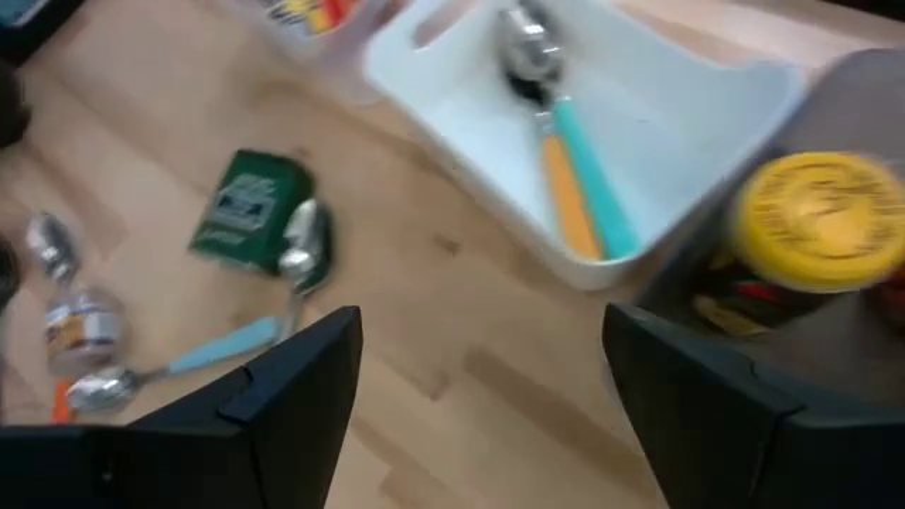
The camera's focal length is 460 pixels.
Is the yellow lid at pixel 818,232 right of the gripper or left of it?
Right
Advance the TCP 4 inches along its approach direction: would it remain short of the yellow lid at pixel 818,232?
No
